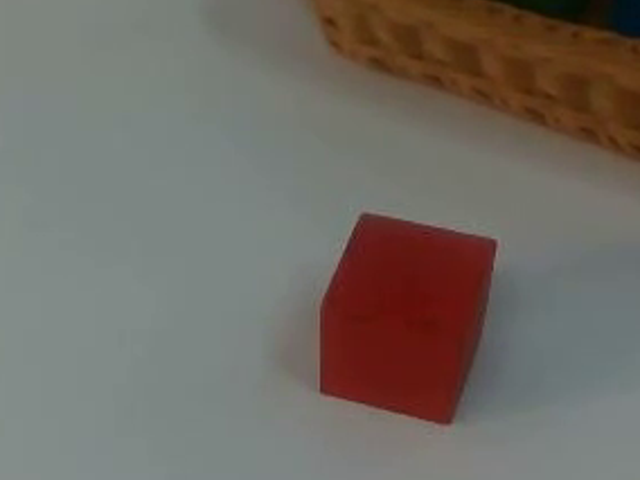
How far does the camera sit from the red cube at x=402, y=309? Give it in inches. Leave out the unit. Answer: 18.2
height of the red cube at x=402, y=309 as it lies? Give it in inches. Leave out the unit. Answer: 2.0
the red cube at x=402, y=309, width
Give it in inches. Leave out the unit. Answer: 2.1
